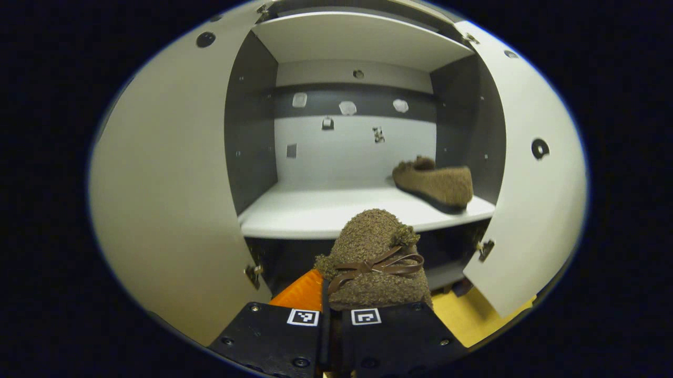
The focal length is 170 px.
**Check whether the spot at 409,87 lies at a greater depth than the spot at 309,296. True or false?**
true

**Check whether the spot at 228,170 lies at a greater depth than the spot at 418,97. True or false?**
false

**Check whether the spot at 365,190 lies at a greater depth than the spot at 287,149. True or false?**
false

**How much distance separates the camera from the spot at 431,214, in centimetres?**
23.9 cm

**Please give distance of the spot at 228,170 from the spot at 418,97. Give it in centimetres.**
54.6 cm

